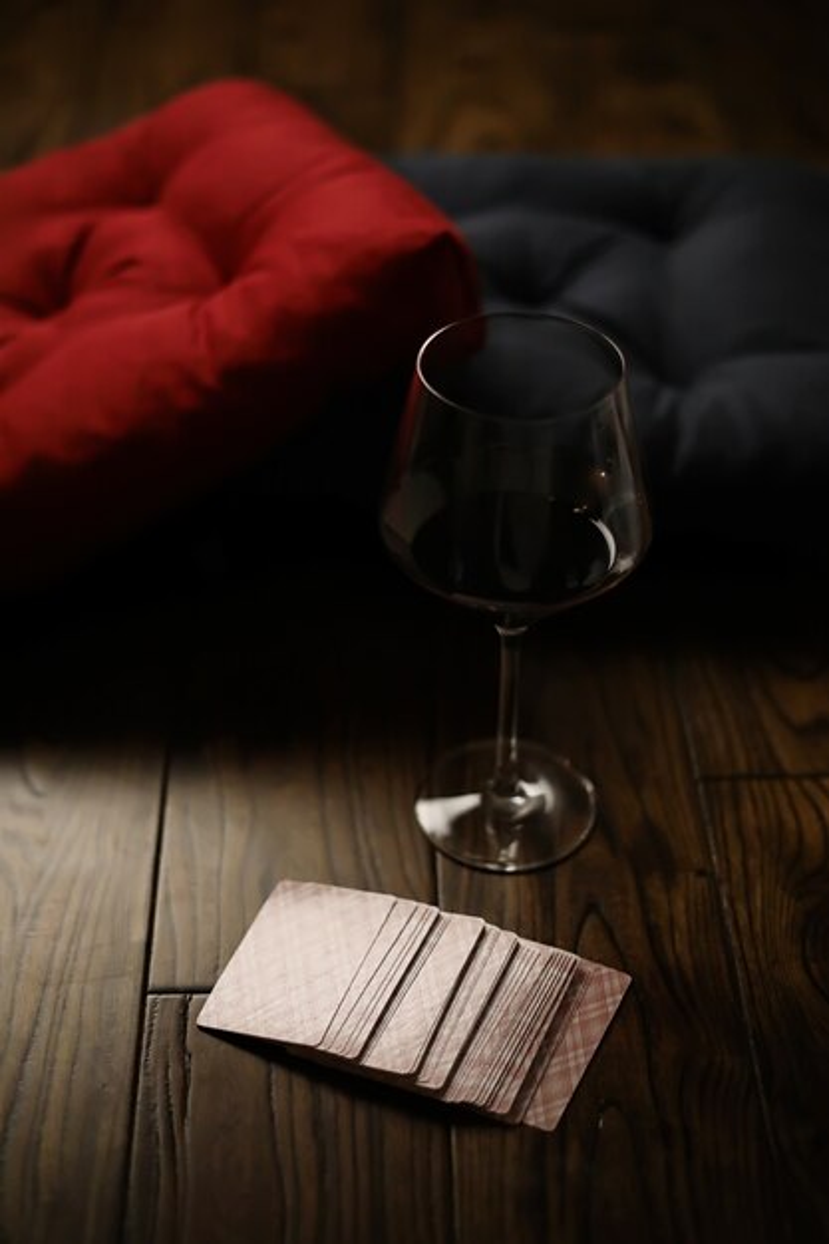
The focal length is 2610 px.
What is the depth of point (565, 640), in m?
1.176
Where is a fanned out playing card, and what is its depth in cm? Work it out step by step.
Position in the image: (418, 1000)
Edges: (235, 956), (597, 1040)
Span in pixels = sqrt((597 - 235)**2 + (1040 - 956)**2) = 372 px
Actual span ~ 14.5 cm
Distance = focal length * actual span / span in pixels = 2610 * 14.5 / 372 = 101.7 cm
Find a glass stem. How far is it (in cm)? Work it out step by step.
Position in the image: (507, 710)
Edges: (505, 795), (509, 622)
Span in pixels = sqrt((509 - 505)**2 + (795 - 622)**2) = 173 px
Actual span ~ 7.1 cm
Distance = focal length * actual span / span in pixels = 2610 * 7.1 / 173 = 107.1 cm
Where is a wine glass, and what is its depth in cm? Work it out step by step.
Position in the image: (515, 547)
Edges: (503, 869), (519, 312)
Span in pixels = sqrt((519 - 503)**2 + (869 - 312)**2) = 557 px
Actual span ~ 20.7 cm
Distance = focal length * actual span / span in pixels = 2610 * 20.7 / 557 = 97.0 cm
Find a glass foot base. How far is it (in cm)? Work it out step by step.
Position in the image: (501, 815)
Edges: (416, 803), (595, 813)
Span in pixels = sqrt((595 - 416)**2 + (813 - 803)**2) = 179 px
Actual span ~ 7.5 cm
Distance = focal length * actual span / span in pixels = 2610 * 7.5 / 179 = 109.4 cm
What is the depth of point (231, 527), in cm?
122.1
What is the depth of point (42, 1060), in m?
1.004
